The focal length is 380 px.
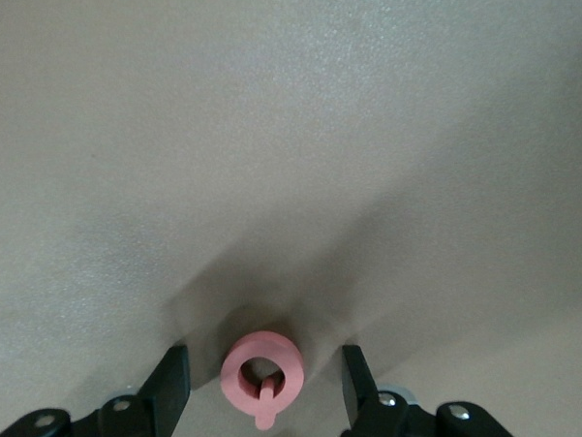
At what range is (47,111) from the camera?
138mm

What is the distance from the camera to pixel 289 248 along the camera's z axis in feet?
0.478

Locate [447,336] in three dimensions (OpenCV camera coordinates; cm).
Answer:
(6.4, 4.8, 15.2)

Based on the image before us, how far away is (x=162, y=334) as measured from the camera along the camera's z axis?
15.1cm

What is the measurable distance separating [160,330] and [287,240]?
64 millimetres

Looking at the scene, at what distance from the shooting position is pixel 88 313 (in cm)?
14.9

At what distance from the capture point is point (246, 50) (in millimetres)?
135

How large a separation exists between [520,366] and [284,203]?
120mm

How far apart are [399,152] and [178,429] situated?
14.6cm

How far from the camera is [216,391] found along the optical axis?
15.5 centimetres

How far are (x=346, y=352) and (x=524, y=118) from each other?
111mm

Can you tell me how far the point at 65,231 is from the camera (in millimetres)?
144

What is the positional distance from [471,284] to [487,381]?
1.72 inches

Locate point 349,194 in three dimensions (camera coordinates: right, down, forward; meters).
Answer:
(0.022, -0.009, 0.143)

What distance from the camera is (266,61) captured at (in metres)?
0.136

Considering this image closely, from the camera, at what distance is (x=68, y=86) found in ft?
0.448

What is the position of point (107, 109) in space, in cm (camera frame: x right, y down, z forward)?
(-6.8, -4.0, 13.8)

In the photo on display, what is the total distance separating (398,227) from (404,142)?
0.032m
